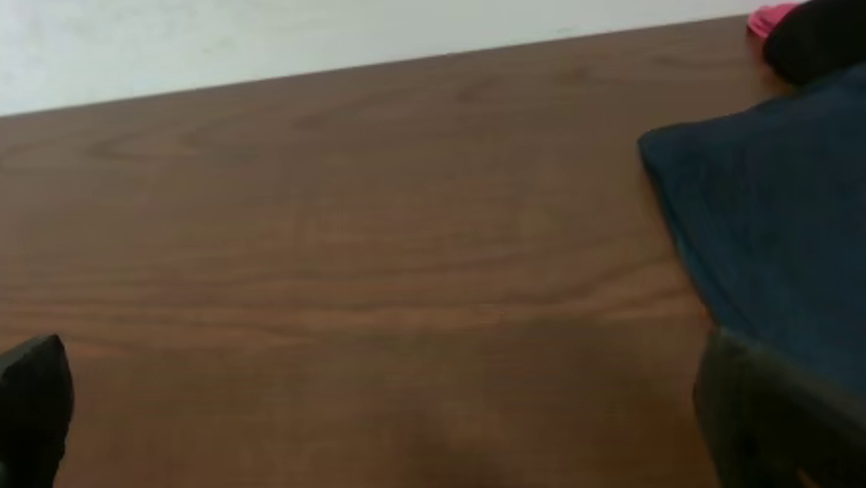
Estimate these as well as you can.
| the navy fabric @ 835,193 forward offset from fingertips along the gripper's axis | 23 cm |
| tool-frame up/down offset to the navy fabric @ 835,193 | Down: 9 cm |
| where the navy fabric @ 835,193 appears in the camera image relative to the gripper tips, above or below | Above |
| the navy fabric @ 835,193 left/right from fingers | Right: 25 cm |
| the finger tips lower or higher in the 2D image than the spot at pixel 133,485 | Higher |
